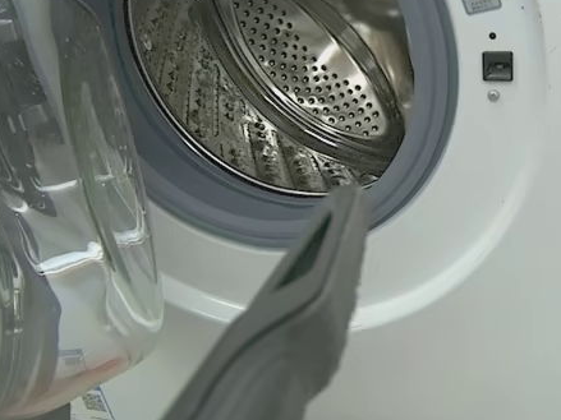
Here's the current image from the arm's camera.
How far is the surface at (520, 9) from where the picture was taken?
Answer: 16.0 inches.
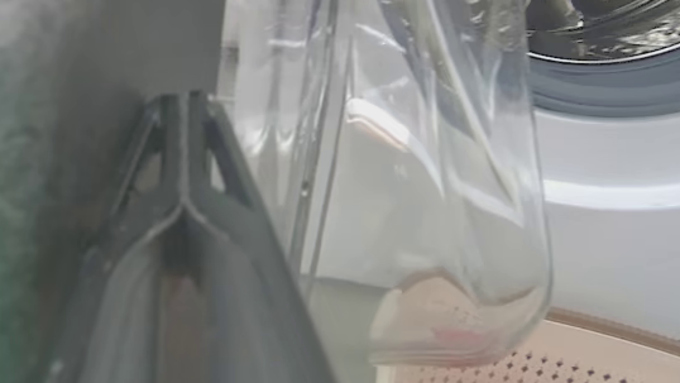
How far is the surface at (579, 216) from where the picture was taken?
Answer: 24.5 inches.
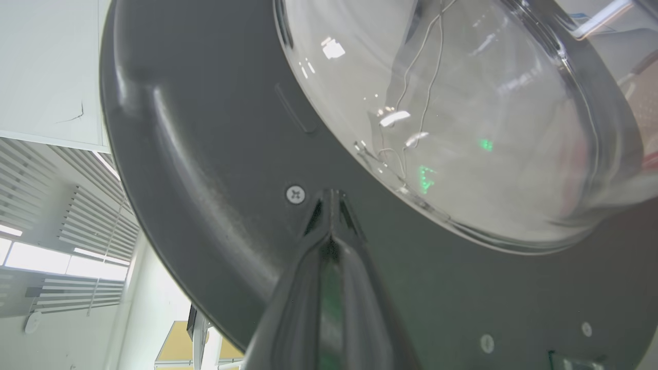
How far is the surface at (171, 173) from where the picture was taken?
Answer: 4.8 inches.
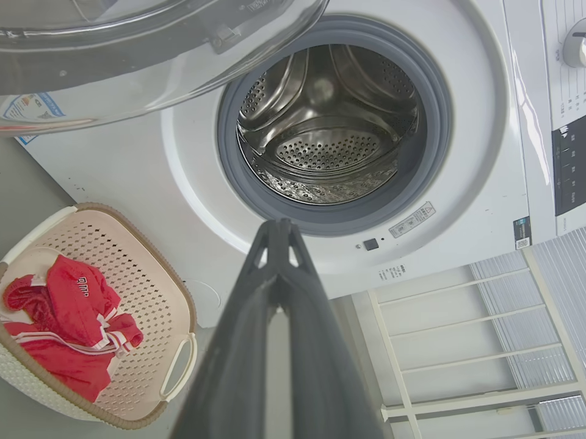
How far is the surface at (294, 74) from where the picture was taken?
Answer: 29.4 inches.
